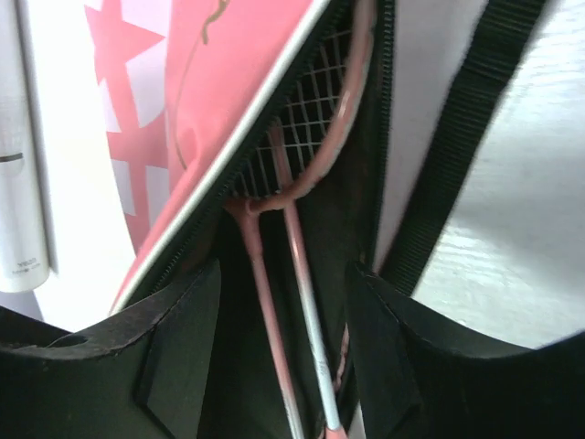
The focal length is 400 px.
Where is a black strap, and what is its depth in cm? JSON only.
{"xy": [462, 137], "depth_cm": 15.2}
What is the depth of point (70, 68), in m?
0.33
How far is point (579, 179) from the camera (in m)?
0.13
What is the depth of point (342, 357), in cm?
21.9
